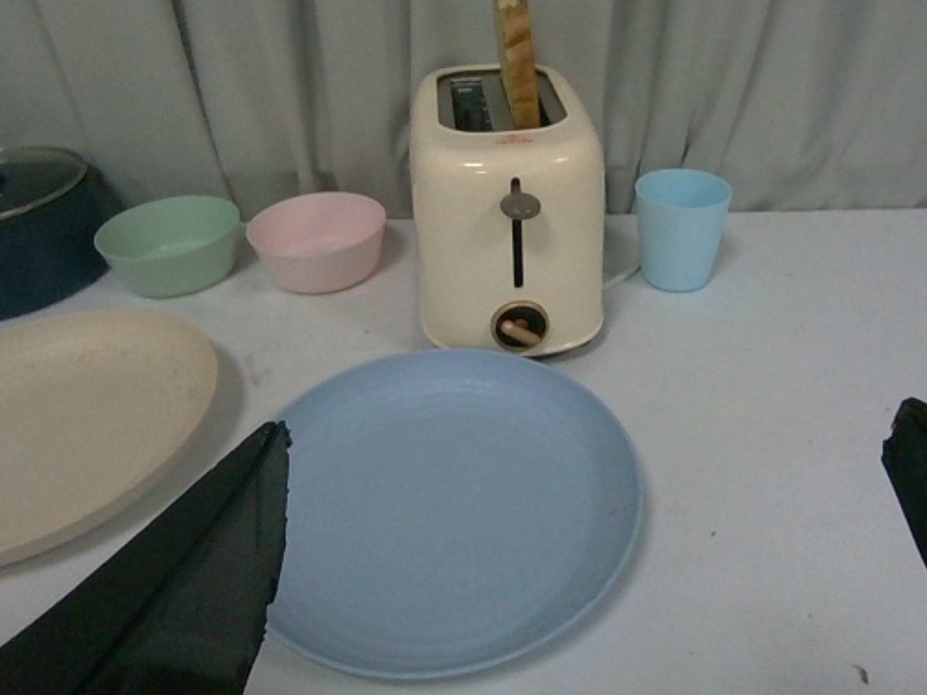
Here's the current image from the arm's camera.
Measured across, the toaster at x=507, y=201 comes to 5.0 inches.
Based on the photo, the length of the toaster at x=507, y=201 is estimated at 7.5 inches.
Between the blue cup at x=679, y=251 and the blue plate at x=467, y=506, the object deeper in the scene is the blue cup.
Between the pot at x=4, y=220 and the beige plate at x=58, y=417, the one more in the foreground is the beige plate.
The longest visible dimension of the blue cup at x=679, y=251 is 4.1 inches.
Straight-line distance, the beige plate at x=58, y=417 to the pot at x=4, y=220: 7.1 inches.
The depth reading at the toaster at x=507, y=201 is 17.5 inches.
